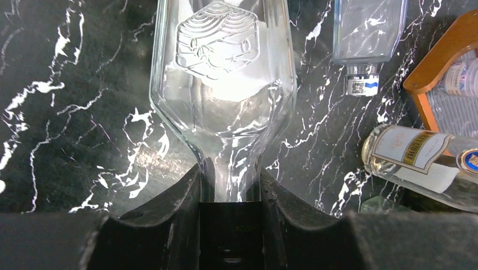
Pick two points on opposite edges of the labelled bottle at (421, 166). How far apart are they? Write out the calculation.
Real size ≈ 8.6 cm
Edges: (417, 192), (428, 130)
Apparent size = √((428 - 417)² + (192 - 130)²) = 63 px
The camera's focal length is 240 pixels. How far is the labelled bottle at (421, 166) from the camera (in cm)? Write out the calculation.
Depth = focal length × real size / apparent size = 240 × 8.6 / 63 = 32.8 cm
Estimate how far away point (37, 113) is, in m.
0.212
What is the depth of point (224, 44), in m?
0.101
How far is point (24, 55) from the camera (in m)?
0.200
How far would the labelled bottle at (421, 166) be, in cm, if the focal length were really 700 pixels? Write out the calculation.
Depth = focal length × real size / apparent size = 700 × 8.6 / 63 = 95.6 cm
